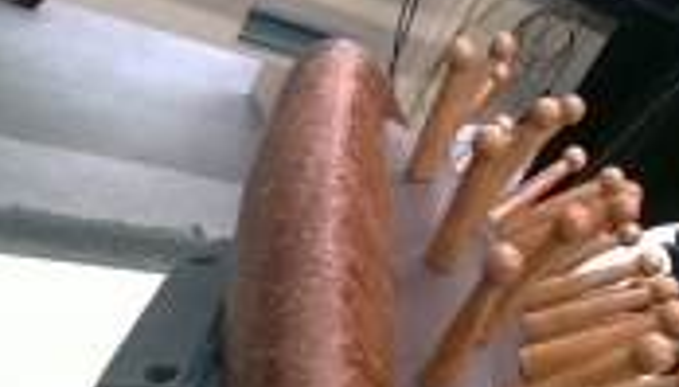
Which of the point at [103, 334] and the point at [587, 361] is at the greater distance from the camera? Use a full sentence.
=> For the point at [103, 334] versus the point at [587, 361], the deeper object is the point at [103, 334].
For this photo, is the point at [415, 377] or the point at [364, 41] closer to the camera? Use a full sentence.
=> The point at [415, 377] and the point at [364, 41] differ in depth, and the closer of them is the point at [415, 377].
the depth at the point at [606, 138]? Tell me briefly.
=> The point at [606, 138] sits 4.5 ft from the camera.
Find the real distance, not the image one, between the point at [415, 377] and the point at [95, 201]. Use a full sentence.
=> The straight-line distance between the point at [415, 377] and the point at [95, 201] is 4.7 ft.
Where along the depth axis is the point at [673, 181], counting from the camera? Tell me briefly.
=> The point at [673, 181] is at a depth of 4.5 ft.
